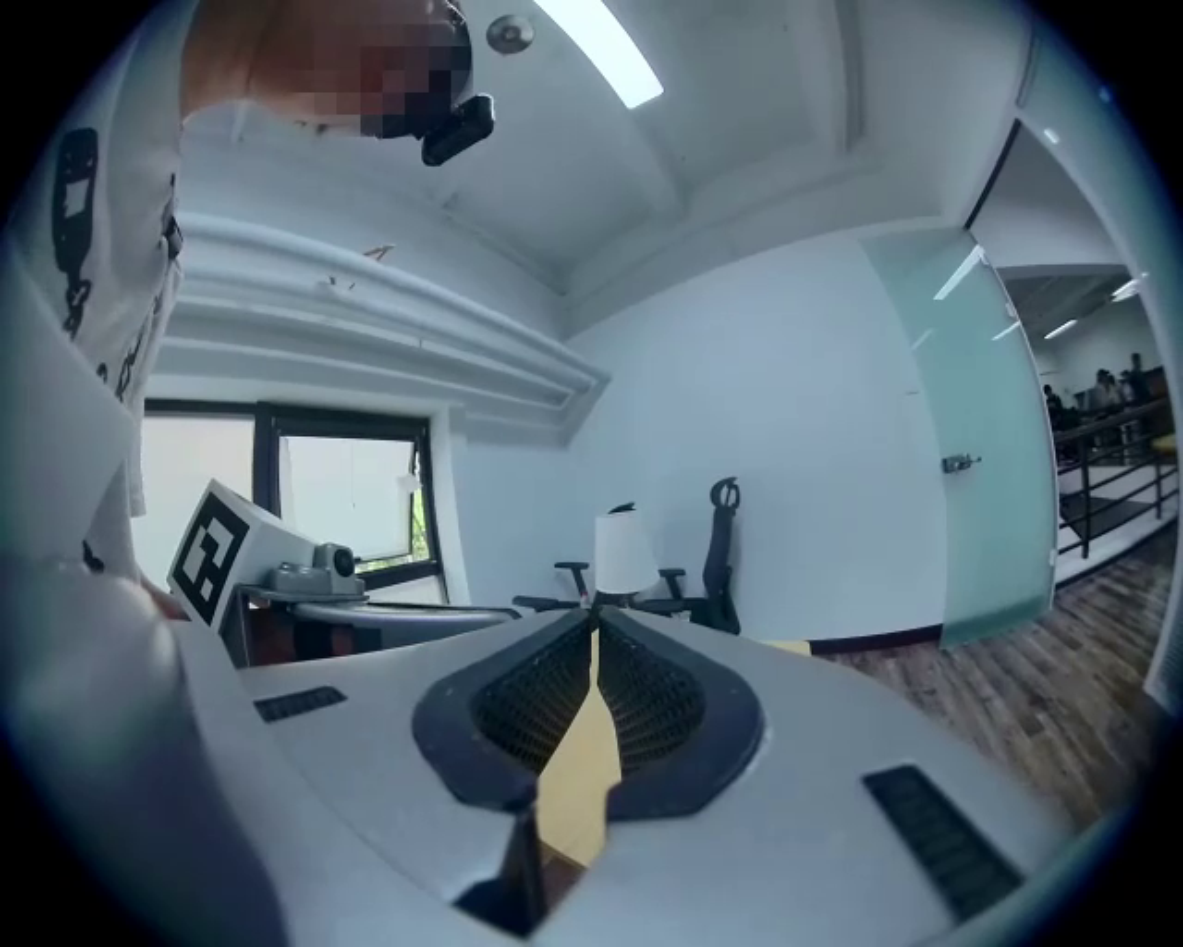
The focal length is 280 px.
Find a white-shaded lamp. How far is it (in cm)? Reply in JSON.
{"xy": [625, 548], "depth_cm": 61.1}
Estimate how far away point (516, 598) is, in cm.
132.1
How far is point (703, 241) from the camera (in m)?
1.57
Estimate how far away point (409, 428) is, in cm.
146.4
